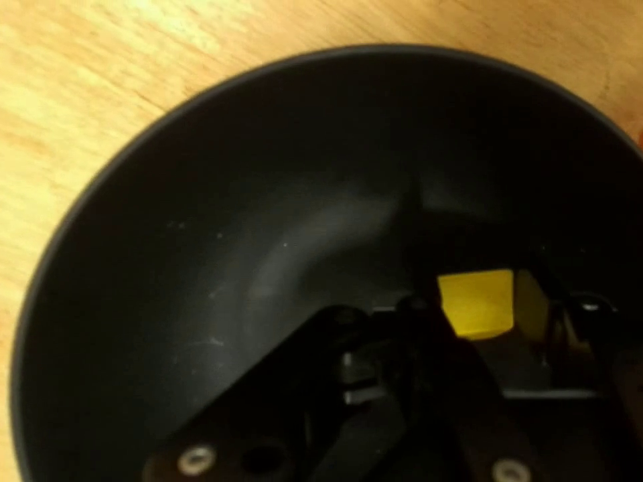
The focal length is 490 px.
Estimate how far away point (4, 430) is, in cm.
17.4
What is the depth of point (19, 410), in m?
0.102
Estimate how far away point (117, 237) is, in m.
0.113
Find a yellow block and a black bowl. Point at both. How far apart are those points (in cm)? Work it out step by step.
Yellow block: pixel (475, 292), depth ≈ 16.1 cm
Black bowl: pixel (362, 154), depth ≈ 14.8 cm
Difference in the image plane ≈ 5.6 cm
Depth difference = 16.1 − 14.8 = 1.3 cm
Distance = √(difference in the image plane² + depth difference²) = √(5.6² + 1.3²) = 5.7 cm
